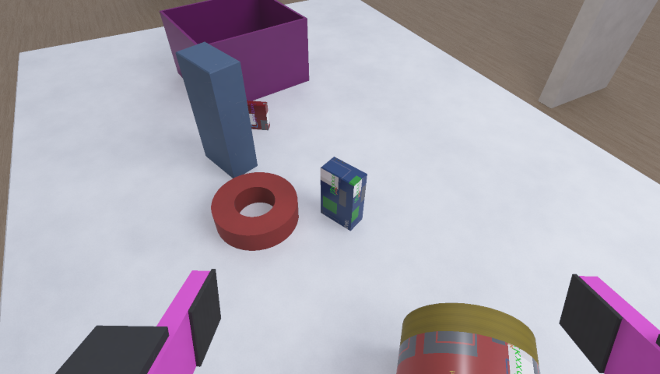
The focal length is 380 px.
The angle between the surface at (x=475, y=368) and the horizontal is 9°.
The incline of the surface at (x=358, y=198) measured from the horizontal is 90°.
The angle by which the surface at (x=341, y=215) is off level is 90°.
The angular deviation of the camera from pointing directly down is 45°.
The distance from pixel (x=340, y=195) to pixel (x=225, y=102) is 4 inches.
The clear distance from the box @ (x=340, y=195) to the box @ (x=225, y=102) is 3 inches.
